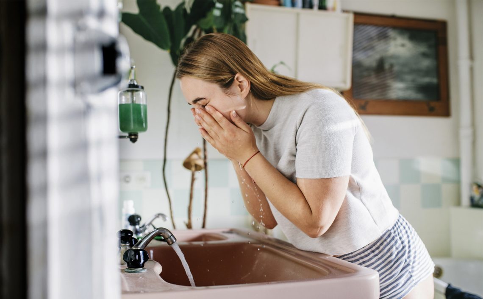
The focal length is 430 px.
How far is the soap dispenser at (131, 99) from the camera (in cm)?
119.2
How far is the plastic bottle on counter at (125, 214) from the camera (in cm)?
146.7
